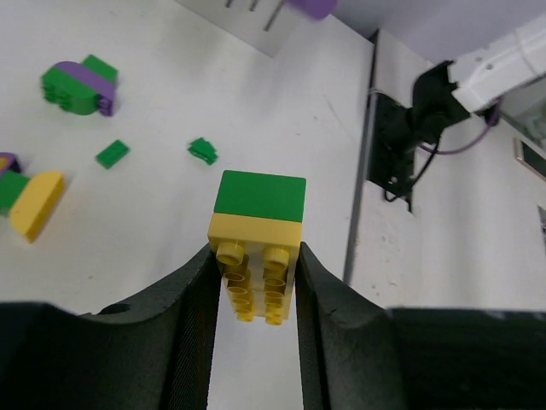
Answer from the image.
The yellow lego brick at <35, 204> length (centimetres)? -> About 6.1 cm.
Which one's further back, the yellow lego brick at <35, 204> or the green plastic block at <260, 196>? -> The yellow lego brick.
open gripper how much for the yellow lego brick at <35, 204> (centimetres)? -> About 3.1 cm.
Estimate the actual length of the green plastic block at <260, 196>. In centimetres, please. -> About 3.1 cm.
